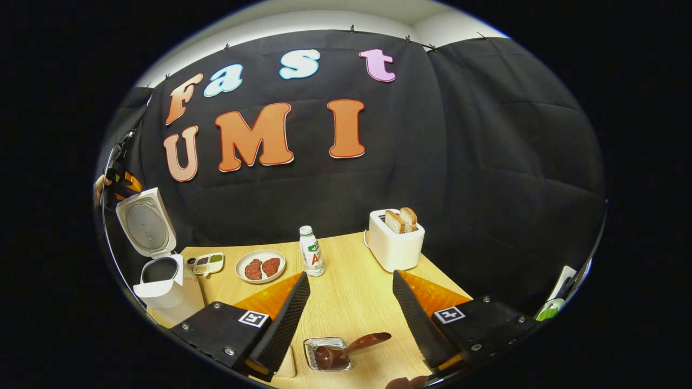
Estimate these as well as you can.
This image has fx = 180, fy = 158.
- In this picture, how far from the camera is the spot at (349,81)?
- From the lens, the spot at (349,81) is about 60.8 cm away.
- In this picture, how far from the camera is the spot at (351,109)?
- From the lens, the spot at (351,109) is about 66.2 cm away.
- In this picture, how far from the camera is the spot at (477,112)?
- From the lens, the spot at (477,112) is about 51.8 cm away.
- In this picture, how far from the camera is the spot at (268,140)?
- From the lens, the spot at (268,140) is about 64.1 cm away.
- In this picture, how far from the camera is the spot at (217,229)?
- From the lens, the spot at (217,229) is about 72.2 cm away.
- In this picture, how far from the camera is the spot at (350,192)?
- From the lens, the spot at (350,192) is about 80.4 cm away.
